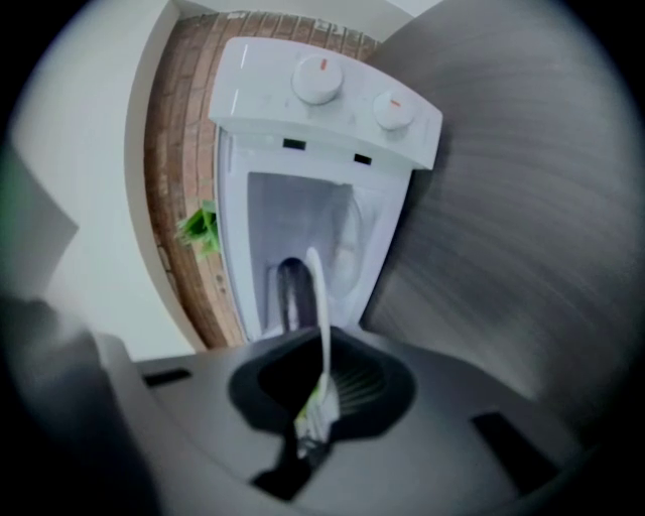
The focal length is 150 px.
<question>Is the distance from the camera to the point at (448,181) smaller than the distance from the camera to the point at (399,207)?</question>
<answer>Yes</answer>
